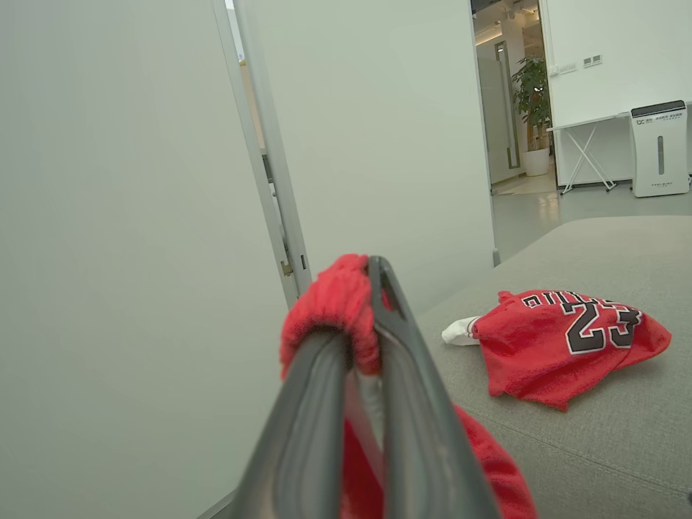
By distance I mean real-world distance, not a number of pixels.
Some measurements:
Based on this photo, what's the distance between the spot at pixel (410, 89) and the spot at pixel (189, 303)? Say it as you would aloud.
eighty-four centimetres
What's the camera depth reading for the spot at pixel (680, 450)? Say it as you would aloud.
thirty-two centimetres
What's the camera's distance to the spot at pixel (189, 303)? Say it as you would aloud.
sixty-five centimetres
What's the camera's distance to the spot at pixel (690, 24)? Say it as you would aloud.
two hundred twenty-two centimetres
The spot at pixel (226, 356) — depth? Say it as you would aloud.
seventy-one centimetres
